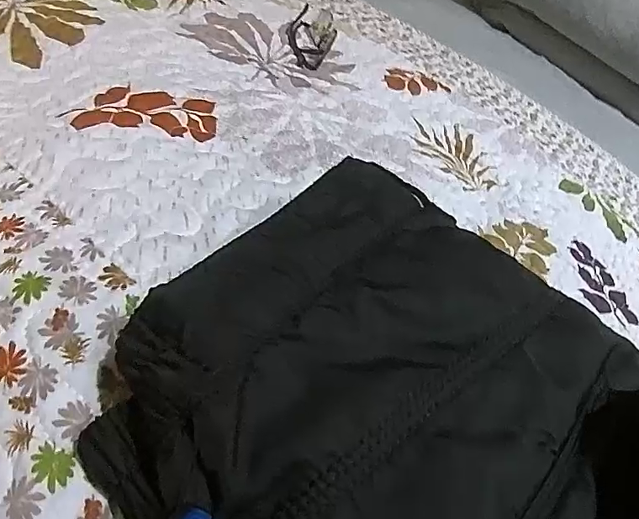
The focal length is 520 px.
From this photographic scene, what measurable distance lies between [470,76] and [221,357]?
1.947 ft

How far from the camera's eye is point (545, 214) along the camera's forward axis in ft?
1.29

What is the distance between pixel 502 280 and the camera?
0.18m

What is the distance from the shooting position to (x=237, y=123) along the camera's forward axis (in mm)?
285

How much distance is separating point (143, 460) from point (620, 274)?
39.2 cm

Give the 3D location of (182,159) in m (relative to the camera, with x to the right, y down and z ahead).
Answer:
(-0.066, -0.049, 0.237)

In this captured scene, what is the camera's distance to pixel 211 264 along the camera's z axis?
15.4 centimetres

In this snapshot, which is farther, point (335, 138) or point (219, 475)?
point (335, 138)

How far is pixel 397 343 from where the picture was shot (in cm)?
14.3

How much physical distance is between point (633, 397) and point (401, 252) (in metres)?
0.09

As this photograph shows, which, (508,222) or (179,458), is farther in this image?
(508,222)

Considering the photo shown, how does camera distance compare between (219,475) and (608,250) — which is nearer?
(219,475)

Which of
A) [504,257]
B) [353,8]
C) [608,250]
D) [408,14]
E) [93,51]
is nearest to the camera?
[504,257]

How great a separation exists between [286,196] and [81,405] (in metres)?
0.14

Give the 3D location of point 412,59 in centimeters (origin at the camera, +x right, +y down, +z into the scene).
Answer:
(9.7, -23.9, 56.9)

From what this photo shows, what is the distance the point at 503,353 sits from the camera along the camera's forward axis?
0.15 metres

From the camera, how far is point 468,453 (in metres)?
0.12

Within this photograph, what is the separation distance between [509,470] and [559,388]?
0.04 metres

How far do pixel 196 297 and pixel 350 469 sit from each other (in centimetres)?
6.2

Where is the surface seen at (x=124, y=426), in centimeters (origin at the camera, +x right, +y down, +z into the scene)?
(-5.4, 4.1, 12.7)

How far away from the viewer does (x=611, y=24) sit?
0.85 metres

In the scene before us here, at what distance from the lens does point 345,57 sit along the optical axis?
47.5 cm

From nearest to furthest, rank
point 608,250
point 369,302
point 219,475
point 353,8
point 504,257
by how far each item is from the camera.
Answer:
point 219,475 < point 369,302 < point 504,257 < point 608,250 < point 353,8
